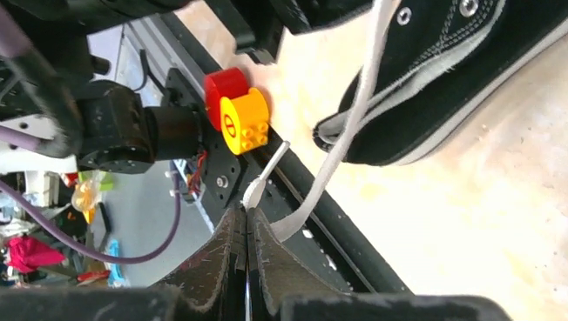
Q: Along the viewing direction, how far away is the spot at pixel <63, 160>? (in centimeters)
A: Maybe 33.1 centimeters.
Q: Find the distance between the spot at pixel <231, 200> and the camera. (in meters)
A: 0.414 meters, roughly.
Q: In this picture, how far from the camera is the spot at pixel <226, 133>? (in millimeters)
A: Depth: 377 millimeters.
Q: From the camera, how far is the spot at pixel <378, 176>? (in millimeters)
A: Approximately 272 millimeters.
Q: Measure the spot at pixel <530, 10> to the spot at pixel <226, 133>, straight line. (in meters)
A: 0.268 meters
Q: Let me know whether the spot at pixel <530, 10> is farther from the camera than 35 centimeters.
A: No
